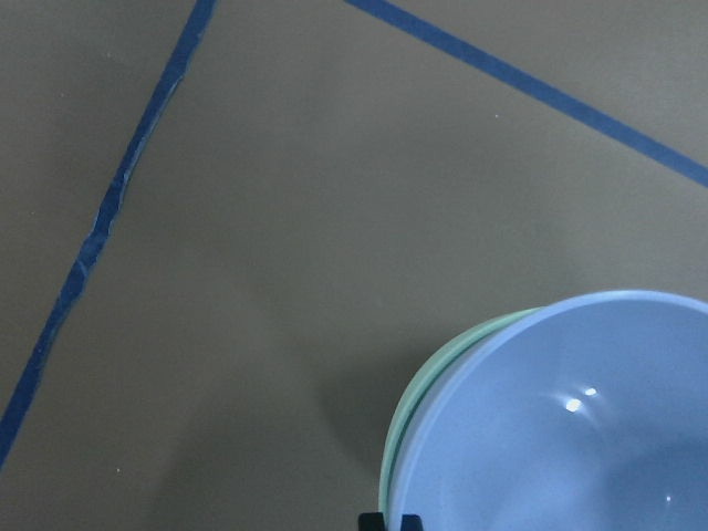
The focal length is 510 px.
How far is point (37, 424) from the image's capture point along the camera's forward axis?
0.244 metres

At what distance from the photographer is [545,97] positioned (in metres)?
0.265

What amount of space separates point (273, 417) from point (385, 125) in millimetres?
156

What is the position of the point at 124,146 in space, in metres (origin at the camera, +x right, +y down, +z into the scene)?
(-0.111, -0.059, 0.248)

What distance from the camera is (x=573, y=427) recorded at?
213mm

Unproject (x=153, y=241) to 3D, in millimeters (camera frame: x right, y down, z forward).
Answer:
(-97, -13, 249)

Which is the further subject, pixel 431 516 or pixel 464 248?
pixel 464 248

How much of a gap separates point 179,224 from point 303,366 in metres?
0.093

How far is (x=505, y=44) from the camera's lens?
0.862 ft

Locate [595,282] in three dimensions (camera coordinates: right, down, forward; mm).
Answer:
(126, 8, 267)

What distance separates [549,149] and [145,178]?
20.3cm

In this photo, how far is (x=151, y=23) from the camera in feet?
0.813

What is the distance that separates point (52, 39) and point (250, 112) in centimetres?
9.9

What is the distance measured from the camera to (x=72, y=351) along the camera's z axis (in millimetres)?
245

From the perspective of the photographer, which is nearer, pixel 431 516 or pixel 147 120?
pixel 431 516

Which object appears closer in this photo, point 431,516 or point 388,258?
point 431,516

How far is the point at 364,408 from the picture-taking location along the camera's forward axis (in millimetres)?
259

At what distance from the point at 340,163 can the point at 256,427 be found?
5.42 inches

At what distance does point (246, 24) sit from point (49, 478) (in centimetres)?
24.0

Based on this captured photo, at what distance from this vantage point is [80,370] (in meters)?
0.246

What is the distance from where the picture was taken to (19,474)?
9.62 inches
